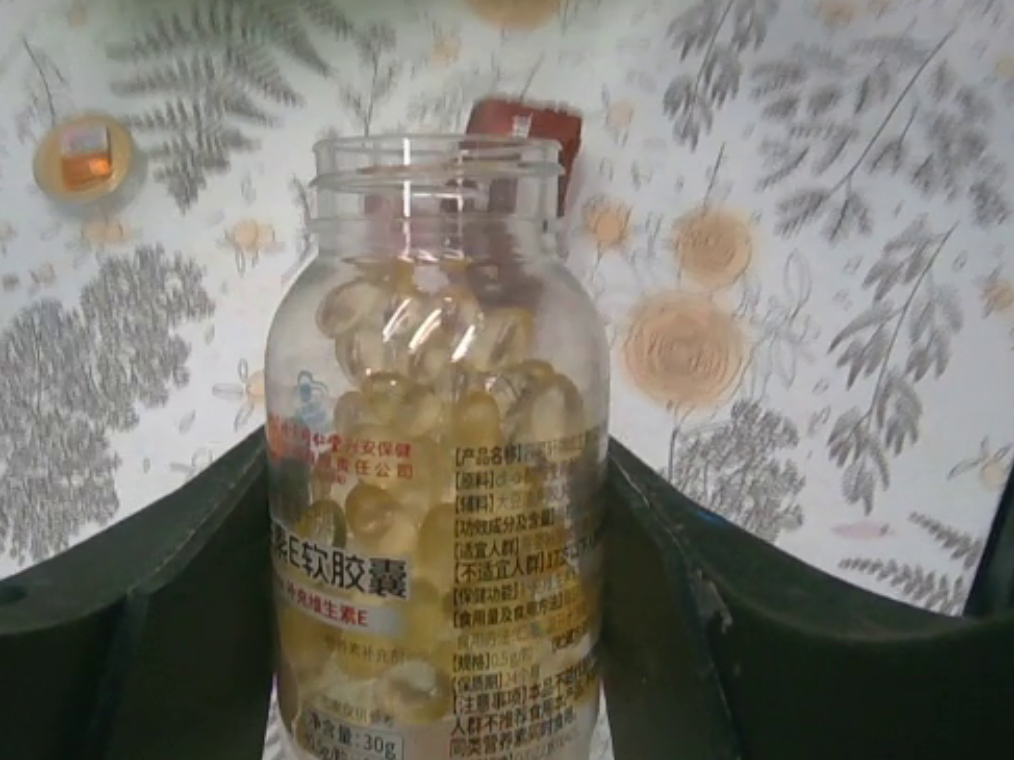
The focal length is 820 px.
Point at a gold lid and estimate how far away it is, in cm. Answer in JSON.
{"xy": [82, 159], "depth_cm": 30.6}
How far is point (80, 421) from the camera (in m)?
0.285
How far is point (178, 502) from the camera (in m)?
0.104
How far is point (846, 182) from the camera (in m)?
0.297
